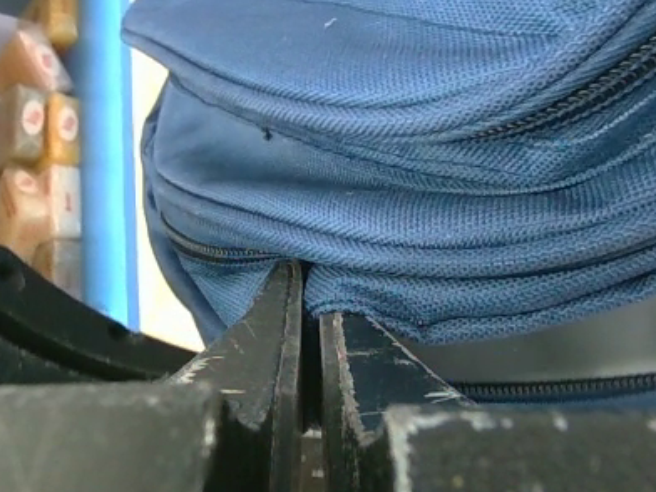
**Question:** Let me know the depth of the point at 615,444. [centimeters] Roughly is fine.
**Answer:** 3 cm

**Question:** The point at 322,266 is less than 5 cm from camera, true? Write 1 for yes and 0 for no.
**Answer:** 0

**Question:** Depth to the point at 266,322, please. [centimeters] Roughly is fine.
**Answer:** 11 cm

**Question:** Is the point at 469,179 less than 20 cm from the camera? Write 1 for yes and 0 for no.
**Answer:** 1

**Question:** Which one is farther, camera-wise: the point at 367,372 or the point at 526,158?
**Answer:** the point at 526,158

